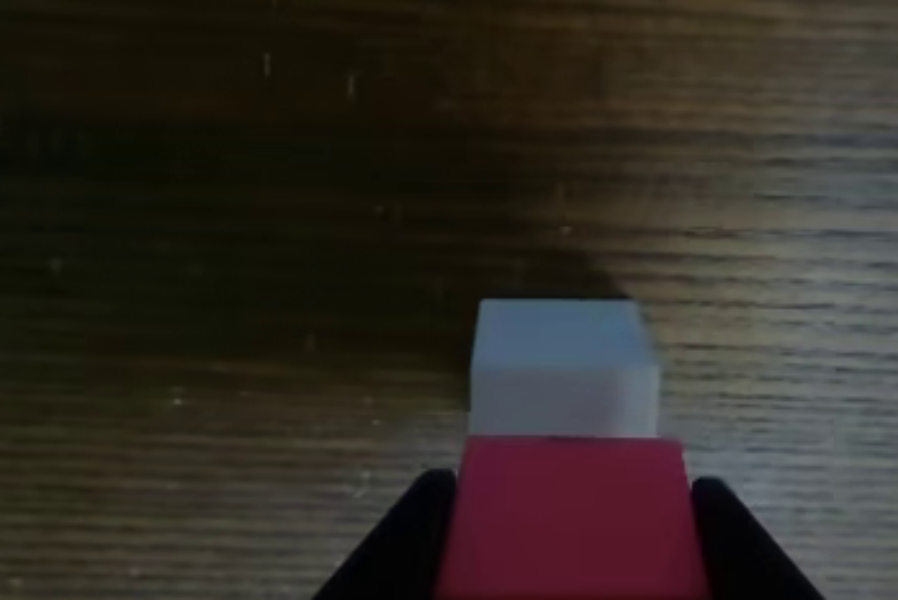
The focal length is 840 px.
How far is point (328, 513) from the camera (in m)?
0.146
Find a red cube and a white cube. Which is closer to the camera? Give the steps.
Red cube: pixel (564, 542), depth ~ 8.3 cm
White cube: pixel (564, 372), depth ~ 11.5 cm
Comparison: 8.3 < 11.5
Closer to the camera: red cube
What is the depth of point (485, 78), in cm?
13.0
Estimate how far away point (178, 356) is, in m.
0.138
